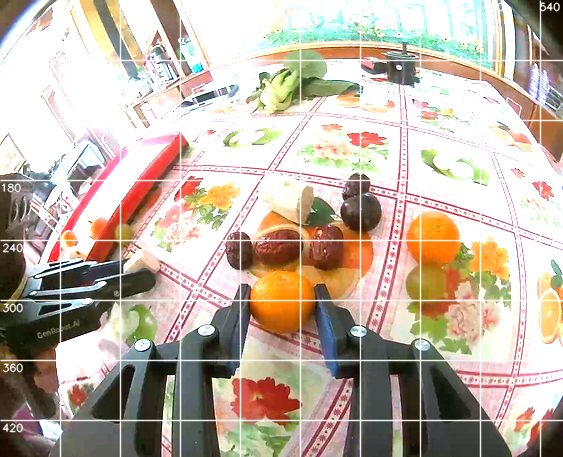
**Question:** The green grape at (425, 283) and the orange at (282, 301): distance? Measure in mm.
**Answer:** 79mm

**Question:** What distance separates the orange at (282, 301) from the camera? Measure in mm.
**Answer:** 100mm

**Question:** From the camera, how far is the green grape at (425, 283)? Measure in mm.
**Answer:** 97mm

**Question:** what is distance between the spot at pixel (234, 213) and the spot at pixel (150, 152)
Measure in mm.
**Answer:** 281mm

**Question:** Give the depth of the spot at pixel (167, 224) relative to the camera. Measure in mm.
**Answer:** 201mm

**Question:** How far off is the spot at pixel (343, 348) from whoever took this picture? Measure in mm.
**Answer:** 71mm

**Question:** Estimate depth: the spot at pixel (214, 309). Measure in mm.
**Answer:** 139mm

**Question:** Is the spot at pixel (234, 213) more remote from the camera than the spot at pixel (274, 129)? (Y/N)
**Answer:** N

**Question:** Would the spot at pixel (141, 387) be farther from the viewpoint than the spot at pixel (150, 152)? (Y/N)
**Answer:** N

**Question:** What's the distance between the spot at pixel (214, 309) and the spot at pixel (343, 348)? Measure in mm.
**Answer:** 97mm

